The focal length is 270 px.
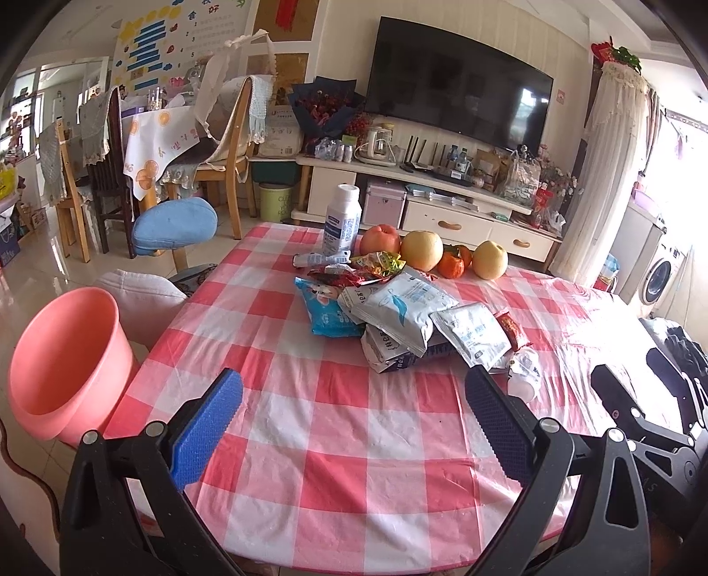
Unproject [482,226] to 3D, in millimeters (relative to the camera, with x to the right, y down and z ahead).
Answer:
(778, -407, 1506)

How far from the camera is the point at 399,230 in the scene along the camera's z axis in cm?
155.1

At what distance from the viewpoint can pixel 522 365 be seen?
0.314 m

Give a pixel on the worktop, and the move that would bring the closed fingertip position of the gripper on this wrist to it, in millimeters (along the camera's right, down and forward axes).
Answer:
[336,443], offset (-17, 106, 97)

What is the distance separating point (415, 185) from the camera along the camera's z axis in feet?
4.859

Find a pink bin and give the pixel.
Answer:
(67,363)

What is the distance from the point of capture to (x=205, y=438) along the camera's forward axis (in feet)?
0.240

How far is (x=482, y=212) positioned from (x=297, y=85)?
4.459ft

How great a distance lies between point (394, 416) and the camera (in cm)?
26.2

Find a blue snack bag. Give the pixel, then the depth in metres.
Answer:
[330,313], 0.338 metres

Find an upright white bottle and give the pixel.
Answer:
[342,219]

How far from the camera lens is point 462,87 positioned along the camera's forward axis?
1.227 meters

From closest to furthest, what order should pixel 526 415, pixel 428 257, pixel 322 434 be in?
pixel 526 415 → pixel 322 434 → pixel 428 257

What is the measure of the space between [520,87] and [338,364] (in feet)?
6.533

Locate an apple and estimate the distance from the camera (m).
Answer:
[381, 239], 0.473 m

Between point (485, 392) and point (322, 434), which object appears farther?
point (322, 434)

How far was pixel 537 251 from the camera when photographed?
1.573 m

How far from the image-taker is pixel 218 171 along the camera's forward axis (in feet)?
3.871

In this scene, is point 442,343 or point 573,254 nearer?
point 442,343

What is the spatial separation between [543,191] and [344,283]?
1.723 meters

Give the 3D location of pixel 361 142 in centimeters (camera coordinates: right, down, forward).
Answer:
(3.5, -87.6, 141.4)

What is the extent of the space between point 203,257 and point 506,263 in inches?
53.06
